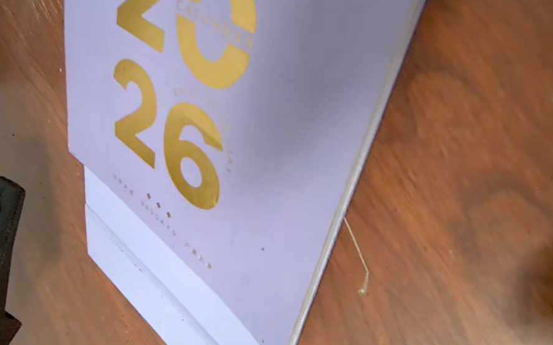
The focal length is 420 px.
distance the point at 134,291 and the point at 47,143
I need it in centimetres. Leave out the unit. 10.8
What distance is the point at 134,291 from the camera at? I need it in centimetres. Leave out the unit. 24.5
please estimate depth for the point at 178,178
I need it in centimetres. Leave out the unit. 18.1
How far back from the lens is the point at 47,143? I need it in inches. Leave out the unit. 10.9
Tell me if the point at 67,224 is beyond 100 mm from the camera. yes
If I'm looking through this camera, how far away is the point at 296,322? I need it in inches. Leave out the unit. 6.2
